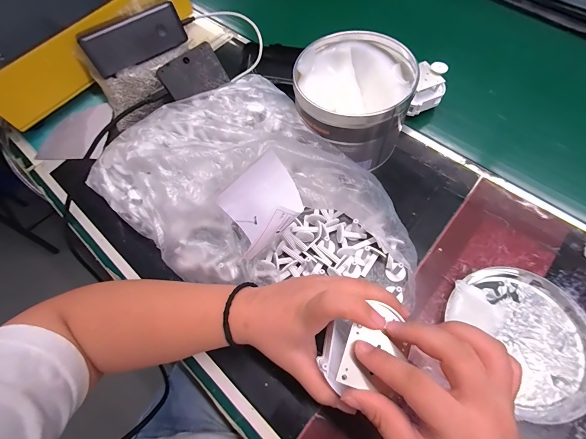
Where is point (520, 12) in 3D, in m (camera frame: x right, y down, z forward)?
(0.370, -0.336, 0.470)

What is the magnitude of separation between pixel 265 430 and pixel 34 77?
1.663 ft

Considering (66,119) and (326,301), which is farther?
(66,119)

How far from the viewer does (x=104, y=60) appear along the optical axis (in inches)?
14.64

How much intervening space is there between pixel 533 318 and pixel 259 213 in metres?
0.287

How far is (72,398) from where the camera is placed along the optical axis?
9.04 inches

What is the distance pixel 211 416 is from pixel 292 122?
0.413 m

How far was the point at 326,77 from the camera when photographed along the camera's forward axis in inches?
13.58

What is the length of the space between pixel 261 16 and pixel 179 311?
5.994 feet

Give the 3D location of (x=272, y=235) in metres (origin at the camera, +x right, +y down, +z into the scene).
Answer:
(-0.020, 0.015, 0.276)

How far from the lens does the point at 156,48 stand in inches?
15.63

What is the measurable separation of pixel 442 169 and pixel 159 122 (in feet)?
1.124

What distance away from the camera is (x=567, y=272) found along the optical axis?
0.975ft

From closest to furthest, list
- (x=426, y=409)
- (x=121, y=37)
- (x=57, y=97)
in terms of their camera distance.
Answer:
(x=426, y=409)
(x=121, y=37)
(x=57, y=97)

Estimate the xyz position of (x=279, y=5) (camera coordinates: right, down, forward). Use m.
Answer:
(-0.072, -1.170, 1.581)

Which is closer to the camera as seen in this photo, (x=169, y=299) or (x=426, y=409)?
(x=426, y=409)

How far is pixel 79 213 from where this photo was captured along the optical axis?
1.232 feet

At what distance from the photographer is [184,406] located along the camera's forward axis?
1.366 feet

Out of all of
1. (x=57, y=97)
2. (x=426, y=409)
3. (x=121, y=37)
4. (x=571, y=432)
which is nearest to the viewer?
(x=426, y=409)

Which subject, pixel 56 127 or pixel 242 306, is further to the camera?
pixel 56 127

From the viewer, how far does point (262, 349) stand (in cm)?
22.6

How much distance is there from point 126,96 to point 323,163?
0.994 ft

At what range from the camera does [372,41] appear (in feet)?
1.076
